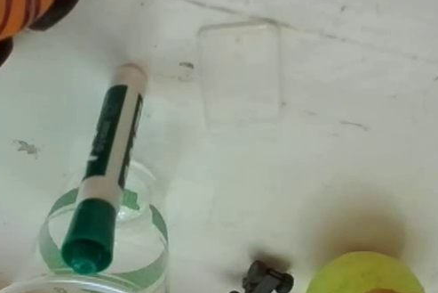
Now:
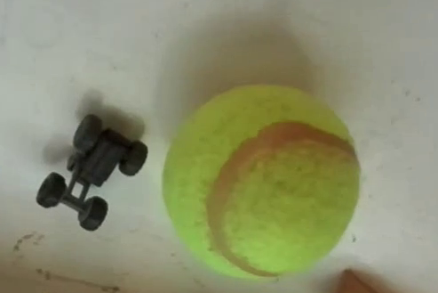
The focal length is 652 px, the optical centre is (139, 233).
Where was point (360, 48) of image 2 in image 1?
[432, 226]
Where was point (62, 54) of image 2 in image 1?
[243, 229]
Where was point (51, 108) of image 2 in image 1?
[233, 254]
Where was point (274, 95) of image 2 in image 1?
[373, 269]
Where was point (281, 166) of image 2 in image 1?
out of view
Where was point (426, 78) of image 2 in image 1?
out of view
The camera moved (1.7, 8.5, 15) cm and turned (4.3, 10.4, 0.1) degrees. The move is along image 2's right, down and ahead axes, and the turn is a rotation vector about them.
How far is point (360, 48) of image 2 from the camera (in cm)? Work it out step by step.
Match in image 1: (432, 226)
Lens distortion: small
Corrected for the turn = (432, 226) rotated by (-4.3, -10.4, -0.1) degrees = (300, 274)
Shift in y = 274 - 48 = 226 px
Pixels from centre = 274 - 233 = 41 px
Depth = (focal length * move down - pixels from centre * move ahead) / shift = (652 * 8.5 - 41 * 15) / 226 = (5542 - 615) / 226 = 4927 / 226 = 21.8 cm
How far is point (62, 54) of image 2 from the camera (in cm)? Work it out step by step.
Match in image 1: (243, 229)
Lens distortion: small
Corrected for the turn = (243, 229) rotated by (-4.3, -10.4, -0.1) degrees = (124, 278)
Shift in y = 278 - 54 = 224 px
Pixels from centre = 278 - 233 = 45 px
Depth = (focal length * move down - pixels from centre * move ahead) / shift = (652 * 8.5 - 45 * 15) / 224 = (5542 - 675) / 224 = 4867 / 224 = 21.7 cm
